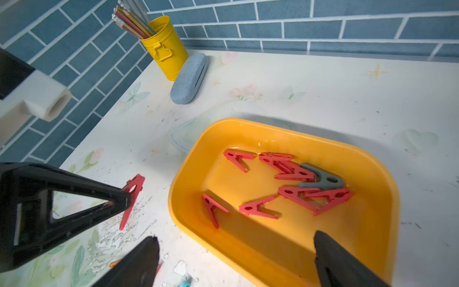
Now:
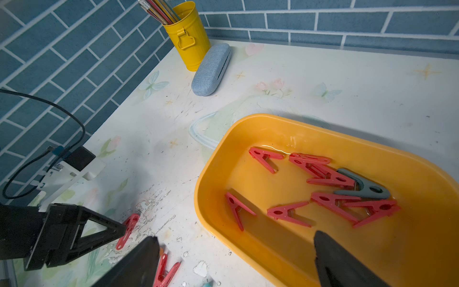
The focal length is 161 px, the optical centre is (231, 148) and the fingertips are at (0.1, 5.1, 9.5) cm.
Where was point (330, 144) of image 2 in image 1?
[292, 142]
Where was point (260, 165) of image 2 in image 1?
[234, 165]
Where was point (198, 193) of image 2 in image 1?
[172, 196]
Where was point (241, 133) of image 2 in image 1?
[213, 137]
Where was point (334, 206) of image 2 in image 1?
[297, 198]
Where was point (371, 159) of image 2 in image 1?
[327, 154]
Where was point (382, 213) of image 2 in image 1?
[337, 200]
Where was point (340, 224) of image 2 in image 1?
[303, 214]
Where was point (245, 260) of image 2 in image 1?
[218, 257]
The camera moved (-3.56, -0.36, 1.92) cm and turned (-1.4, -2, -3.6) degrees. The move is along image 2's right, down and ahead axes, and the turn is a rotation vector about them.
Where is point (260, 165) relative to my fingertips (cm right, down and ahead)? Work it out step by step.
Match in image 1: (234, 165)
Lens distortion: small
With the camera's turn undone = (234, 165) rotated by (1.4, 2, 3.6) degrees = (239, 161)
Disparity in x = 239 - 260 = -21 px
Pixels from centre = 239 - 231 = 8 px
Depth = (focal length × move right - pixels from centre × move ahead) / disparity = (161 × (-3.56) - 8 × 1.92) / (-21) = (-573.16 - 15.36) / (-21) = -588.52 / (-21) = 28.0 cm
Right of the camera ≈ 5.1 cm
Down from the camera ≈ 2.7 cm
From the fingertips = (right, down, depth) - fingertips = (5.1, 2.7, 28.0) - (0.1, 5.1, 9.5) = (5.0, -2.4, 18.5) cm
Is that point where the fingertips would close? no
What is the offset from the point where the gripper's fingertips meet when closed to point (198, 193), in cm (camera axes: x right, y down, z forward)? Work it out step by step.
Match in image 1: (172, 196)
Lens distortion: small
With the camera's turn undone = (172, 196) rotated by (1.4, 2, 3.6) degrees = (176, 188)
Disparity in x = 176 - 198 = -22 px
Pixels from centre = 176 - 231 = -55 px
Depth = (focal length × move right - pixels from centre × move ahead) / disparity = (161 × (-3.56) - (-55) × 1.92) / (-22) = (-573.16 - (-105.6)) / (-22) = -467.56 / (-22) = 21.3 cm
Right of the camera ≈ -4.3 cm
Down from the camera ≈ 5.5 cm
From the fingertips = (right, down, depth) - fingertips = (-4.3, 5.5, 21.3) - (0.1, 5.1, 9.5) = (-4.4, 0.4, 11.8) cm
Is that point where the fingertips would close? no
